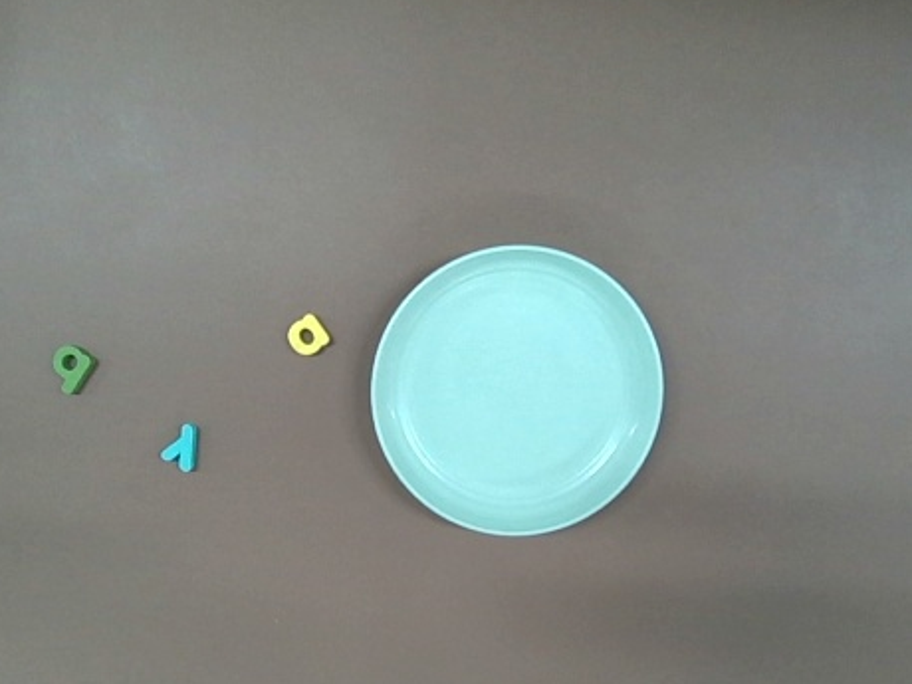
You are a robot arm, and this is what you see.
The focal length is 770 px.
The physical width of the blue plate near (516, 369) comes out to 0.198 m.
